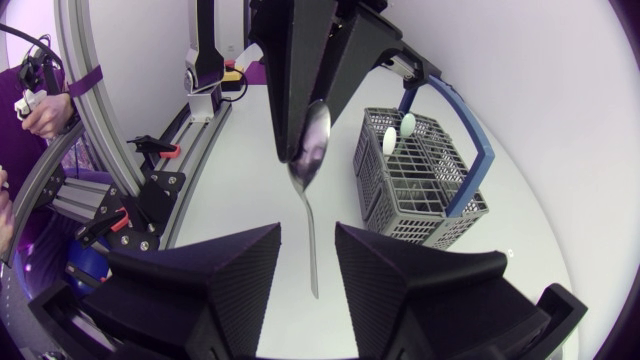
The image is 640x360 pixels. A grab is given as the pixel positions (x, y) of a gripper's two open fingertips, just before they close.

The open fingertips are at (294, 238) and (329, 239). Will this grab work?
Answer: Yes

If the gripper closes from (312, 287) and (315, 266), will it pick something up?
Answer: No

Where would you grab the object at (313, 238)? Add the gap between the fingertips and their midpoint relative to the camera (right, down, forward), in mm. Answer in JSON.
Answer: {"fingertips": [[293, 272], [332, 253]], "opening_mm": 62, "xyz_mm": [4, 129, 293]}

